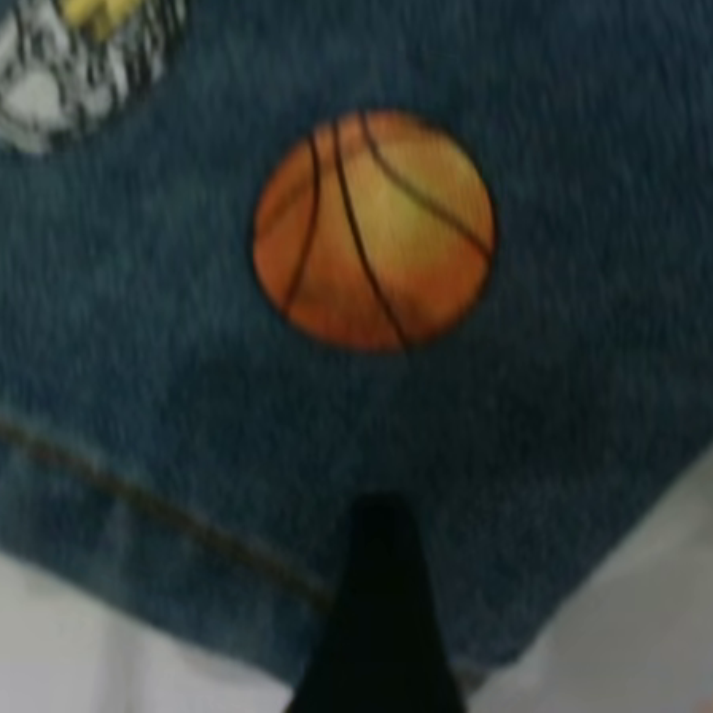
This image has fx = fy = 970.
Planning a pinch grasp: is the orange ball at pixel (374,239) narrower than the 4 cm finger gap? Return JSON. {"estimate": true}
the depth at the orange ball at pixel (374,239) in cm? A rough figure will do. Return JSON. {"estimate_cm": 10}
